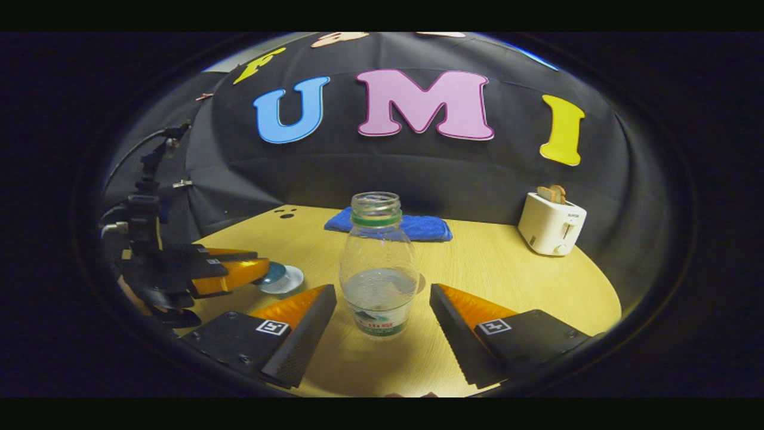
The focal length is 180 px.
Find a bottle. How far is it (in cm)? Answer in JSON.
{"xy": [378, 272], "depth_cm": 13.7}
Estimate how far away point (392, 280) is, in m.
0.140
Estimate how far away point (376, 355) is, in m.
0.174
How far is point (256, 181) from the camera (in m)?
0.627
